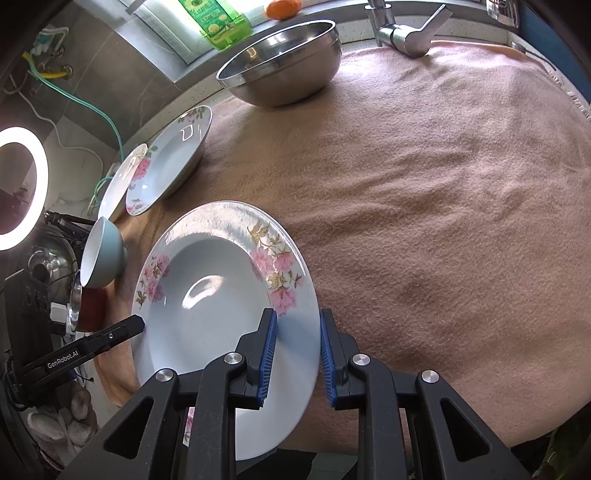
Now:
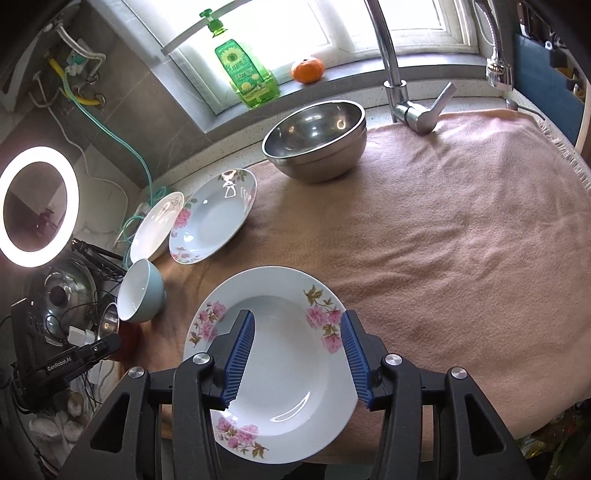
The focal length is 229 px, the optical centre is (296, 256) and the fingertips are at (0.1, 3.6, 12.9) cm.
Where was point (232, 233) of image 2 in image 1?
[179, 172]
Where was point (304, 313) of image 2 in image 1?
[248, 259]
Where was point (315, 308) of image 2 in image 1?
[260, 251]
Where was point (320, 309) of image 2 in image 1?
[265, 252]
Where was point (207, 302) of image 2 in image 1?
[152, 254]
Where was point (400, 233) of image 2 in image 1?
[385, 154]
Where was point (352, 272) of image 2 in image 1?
[317, 204]
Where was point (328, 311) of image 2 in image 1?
[276, 253]
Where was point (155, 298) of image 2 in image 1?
[111, 258]
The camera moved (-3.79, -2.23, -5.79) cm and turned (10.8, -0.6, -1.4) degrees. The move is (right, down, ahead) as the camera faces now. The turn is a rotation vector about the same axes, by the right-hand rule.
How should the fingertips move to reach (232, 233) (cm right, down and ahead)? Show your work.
In image 1: (179, 172)
Lens distortion: too large to triangulate
Estimated depth ≈ 27.5 cm
Right of the camera ≈ -8.0 cm
Down from the camera ≈ -2.8 cm
Offset = (right, down, depth) − fingertips = (-8.0, -2.8, 27.5) − (0.1, 3.6, 12.9) = (-8.1, -6.4, 14.6) cm
Between the fingers? no
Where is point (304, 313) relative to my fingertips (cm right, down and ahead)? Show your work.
In image 1: (248, 259)
Lens distortion: small
Corrected for the turn = (248, 259) rotated by (-10.8, 0.6, 1.4) degrees = (249, 302)
Disparity in x = 249 − 304 = -55 px
Pixels from centre = 249 − 296 = -47 px
Depth = (focal length × move right − pixels from centre × move ahead) ÷ disparity = (229 × (-3.79) − (-47) × (-5.79)) ÷ (-55) = (-867.91 − 272.13) ÷ (-55) = -1140.04 ÷ (-55) = 20.7 cm
Right of the camera = (x − centre x) × depth ÷ focal length = (304 − 296) × 20.7 ÷ 229 = 0.7 cm
Down from the camera = (y − centre y) × depth ÷ focal length = (313 − 256) × 20.7 ÷ 229 = 5.2 cm
Offset = (right, down, depth) − fingertips = (0.7, 5.2, 20.7) − (0.1, 3.6, 12.9) = (0.6, 1.6, 7.8) cm
Between the fingers? no
